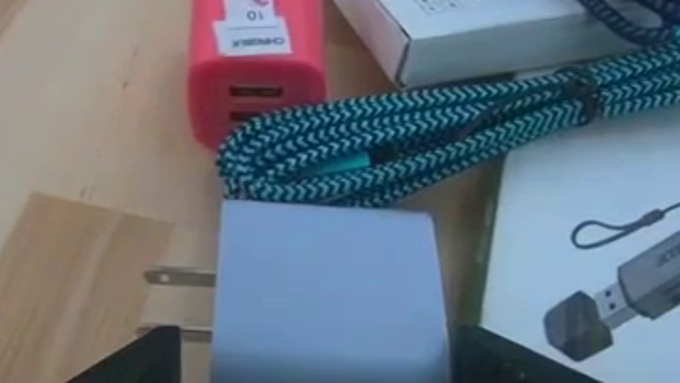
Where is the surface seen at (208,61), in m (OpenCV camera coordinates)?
(-0.031, -0.030, 0.142)

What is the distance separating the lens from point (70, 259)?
5.36 inches

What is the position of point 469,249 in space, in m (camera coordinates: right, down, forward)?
(0.031, 0.015, 0.154)

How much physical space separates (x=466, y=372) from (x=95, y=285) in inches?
3.27

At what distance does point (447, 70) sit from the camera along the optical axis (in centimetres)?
16.0

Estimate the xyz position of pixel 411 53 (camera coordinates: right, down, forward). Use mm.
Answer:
(16, -33, 154)

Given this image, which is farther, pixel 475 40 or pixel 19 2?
pixel 19 2

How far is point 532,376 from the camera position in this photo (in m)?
0.09

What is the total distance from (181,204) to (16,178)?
0.04 meters

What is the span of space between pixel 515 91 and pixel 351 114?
0.04 m

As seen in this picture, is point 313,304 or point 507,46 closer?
point 313,304

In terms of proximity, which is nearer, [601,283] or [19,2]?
[601,283]

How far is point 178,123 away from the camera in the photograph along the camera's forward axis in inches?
6.47

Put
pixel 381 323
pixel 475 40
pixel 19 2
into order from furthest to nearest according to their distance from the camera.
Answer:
pixel 19 2 → pixel 475 40 → pixel 381 323

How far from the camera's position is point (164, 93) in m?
0.17

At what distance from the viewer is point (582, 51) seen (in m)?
0.17

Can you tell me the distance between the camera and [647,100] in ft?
0.51

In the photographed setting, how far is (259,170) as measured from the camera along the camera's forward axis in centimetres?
13.8

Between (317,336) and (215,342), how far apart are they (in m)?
0.02

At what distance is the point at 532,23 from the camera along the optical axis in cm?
16.1

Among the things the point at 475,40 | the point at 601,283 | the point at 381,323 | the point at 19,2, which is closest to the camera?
the point at 381,323

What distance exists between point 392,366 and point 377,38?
9.1 centimetres

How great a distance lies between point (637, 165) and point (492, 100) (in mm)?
40
